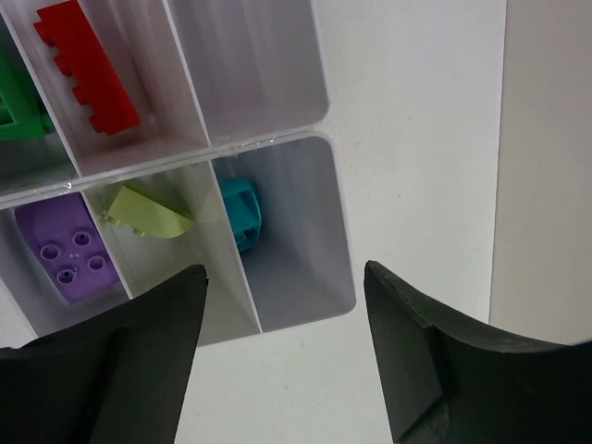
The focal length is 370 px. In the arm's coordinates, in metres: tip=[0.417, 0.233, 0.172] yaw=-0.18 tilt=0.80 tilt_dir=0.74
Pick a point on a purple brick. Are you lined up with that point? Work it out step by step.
Purple brick: pixel (56, 226)
Spot straight below the gripper: (188, 207)
Error right in the picture ≈ -0.080 m
Error up in the picture ≈ 0.008 m, ignoring height (the point only appears below the landing spot because of the viewpoint)
Picture right, in the arm's axes = (cos(yaw), sin(yaw)) = (cos(-0.18), sin(-0.18)) = (0.984, -0.179)
Picture up, in the arm's axes = (-sin(yaw), cos(yaw)) = (0.179, 0.984)
Move = error right × picture right + error up × picture up = -0.080 × (0.984, -0.179) + 0.008 × (0.179, 0.984) = (-0.077, 0.022) m
Goal = tip + move = (0.417, 0.233) + (-0.077, 0.022) = (0.340, 0.255) m
Distance to move = √((-0.077)² + 0.022²) = 0.080 m
Lined up (within 0.02 m)? 0.080 ≥ 0.02, so no
